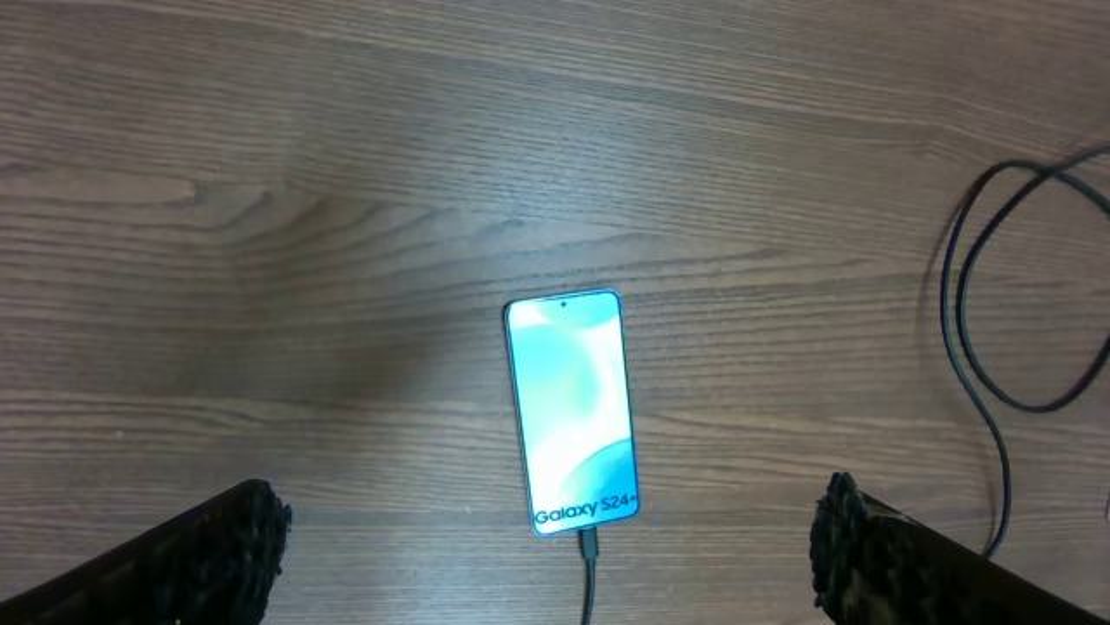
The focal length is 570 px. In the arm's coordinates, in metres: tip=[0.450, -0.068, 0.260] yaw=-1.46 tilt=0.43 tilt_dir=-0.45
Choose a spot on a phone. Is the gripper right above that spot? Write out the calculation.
Phone: at (564, 328)
Going straight down, the gripper lands at: (452, 326)
Gap right in the picture ≈ 0.070 m
Gap up in the picture ≈ -0.002 m
Picture right, in the arm's axes = (cos(yaw), sin(yaw)) = (cos(-1.46), sin(-1.46)) = (0.111, -0.994)
Picture up, in the arm's axes = (-sin(yaw), cos(yaw)) = (0.994, 0.111)
Move = gap right * picture right + gap up * picture up = 0.070 * (0.111, -0.994) + (-0.002) * (0.994, 0.111) = (0.006, -0.070) m
Target = tip + move = (0.450, -0.068) + (0.006, -0.070) = (0.456, -0.138) m
Length of the move = sqrt(0.006^2 + (-0.070)^2) = 0.070 m
Lined up (within 0.02 m)? 0.070 >= 0.02, so no
